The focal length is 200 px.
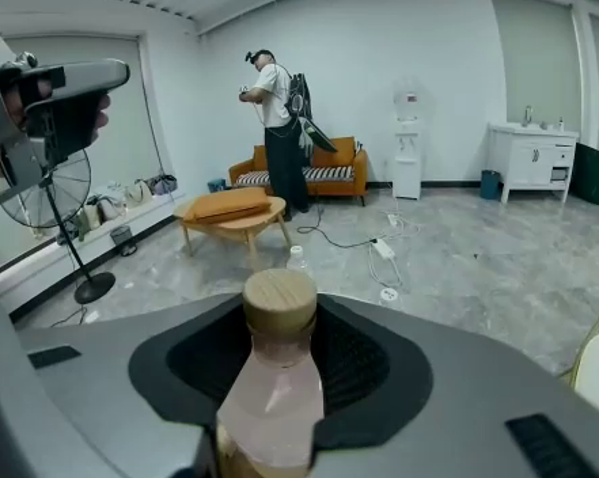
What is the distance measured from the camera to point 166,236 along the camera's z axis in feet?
7.369

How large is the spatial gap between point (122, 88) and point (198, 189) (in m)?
1.838

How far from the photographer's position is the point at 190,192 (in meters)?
2.847

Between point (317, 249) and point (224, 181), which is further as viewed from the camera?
point (224, 181)

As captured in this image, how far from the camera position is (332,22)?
171.0 centimetres

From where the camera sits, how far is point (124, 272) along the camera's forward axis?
65.97 inches

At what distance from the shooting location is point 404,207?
2140mm

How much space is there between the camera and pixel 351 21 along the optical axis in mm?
1643

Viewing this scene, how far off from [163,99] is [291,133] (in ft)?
6.411

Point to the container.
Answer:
[264,403]

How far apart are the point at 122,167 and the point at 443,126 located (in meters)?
4.046

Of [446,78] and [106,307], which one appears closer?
[106,307]

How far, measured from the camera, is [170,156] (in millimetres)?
2379

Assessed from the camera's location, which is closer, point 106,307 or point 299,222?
point 106,307

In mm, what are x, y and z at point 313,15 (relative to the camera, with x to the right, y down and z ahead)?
(252, -2781, 1707)

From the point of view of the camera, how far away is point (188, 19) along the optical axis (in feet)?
5.932

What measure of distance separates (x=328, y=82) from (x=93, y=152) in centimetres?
306.2

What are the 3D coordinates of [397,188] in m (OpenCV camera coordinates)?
(1.157, -0.562, 2.285)
